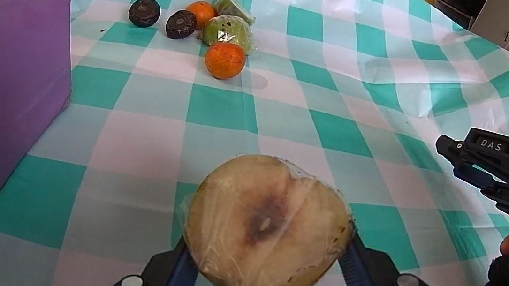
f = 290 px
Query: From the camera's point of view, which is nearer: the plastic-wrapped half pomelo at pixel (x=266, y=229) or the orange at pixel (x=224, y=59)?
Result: the plastic-wrapped half pomelo
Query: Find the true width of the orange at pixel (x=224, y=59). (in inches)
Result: roughly 1.5 in
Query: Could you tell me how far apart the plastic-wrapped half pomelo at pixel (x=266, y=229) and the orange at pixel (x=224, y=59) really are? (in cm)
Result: roughly 18.8 cm
